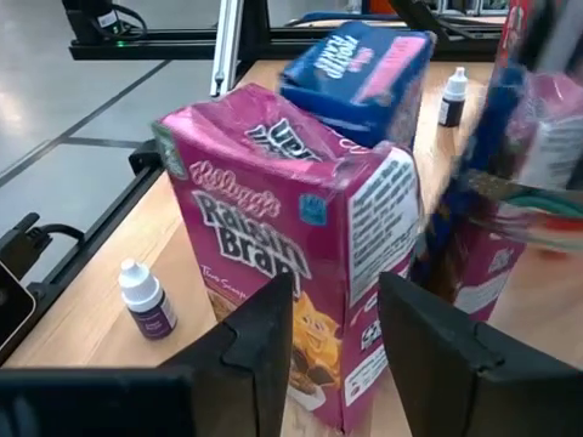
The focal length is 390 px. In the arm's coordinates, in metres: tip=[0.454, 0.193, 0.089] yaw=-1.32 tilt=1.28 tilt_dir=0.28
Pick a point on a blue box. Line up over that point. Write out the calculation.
Blue box: pixel (355, 79)
Where the gripper would land: (333, 287)
Error right in the image: about 0.013 m
Error up in the image: about 0.064 m
Image right, in the arm's axes = (cos(yaw), sin(yaw)) = (cos(-1.32), sin(-1.32)) = (0.248, -0.969)
Image up, in the arm's axes = (-sin(yaw), cos(yaw)) = (0.969, 0.248)
Move = error right * image right + error up * image up = 0.013 * (0.248, -0.969) + 0.064 * (0.969, 0.248) = (0.065, 0.003) m
Target = tip + move = (0.454, 0.193) + (0.065, 0.003) = (0.519, 0.196) m
Length of the move = sqrt(0.065^2 + 0.003^2) = 0.065 m
Lined up already (within 0.02 m)? 0.065 >= 0.02, so no
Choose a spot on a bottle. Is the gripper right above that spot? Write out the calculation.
Bottle: pixel (143, 295)
Where the gripper would land: (333, 287)
Error right in the image: about -0.087 m
Error up in the image: about 0.048 m (measured parallel to the ground, though from here the point appears below the landing spot)
Image right, in the arm's axes = (cos(yaw), sin(yaw)) = (cos(-1.32), sin(-1.32)) = (0.248, -0.969)
Image up, in the arm's axes = (-sin(yaw), cos(yaw)) = (0.969, 0.248)
Move = error right * image right + error up * image up = -0.087 * (0.248, -0.969) + 0.048 * (0.969, 0.248) = (0.025, 0.096) m
Target = tip + move = (0.454, 0.193) + (0.025, 0.096) = (0.479, 0.289) m
Length of the move = sqrt(0.025^2 + 0.096^2) = 0.099 m
Lined up (within 0.02 m)? 0.099 >= 0.02, so no
